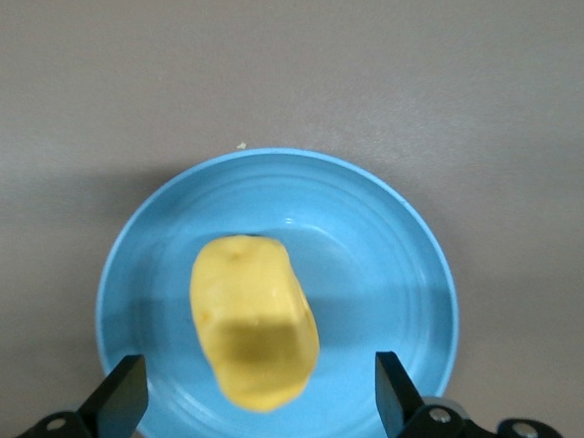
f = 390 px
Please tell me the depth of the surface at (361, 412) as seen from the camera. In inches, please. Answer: 9.0 inches.
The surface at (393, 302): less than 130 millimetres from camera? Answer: No.
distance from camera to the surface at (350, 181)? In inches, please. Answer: 8.2 inches.
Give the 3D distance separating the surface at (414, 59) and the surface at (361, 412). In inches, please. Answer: 8.1 inches.
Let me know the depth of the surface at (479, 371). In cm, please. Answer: 23.8 centimetres.
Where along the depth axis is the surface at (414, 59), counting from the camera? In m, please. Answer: 0.217 metres.
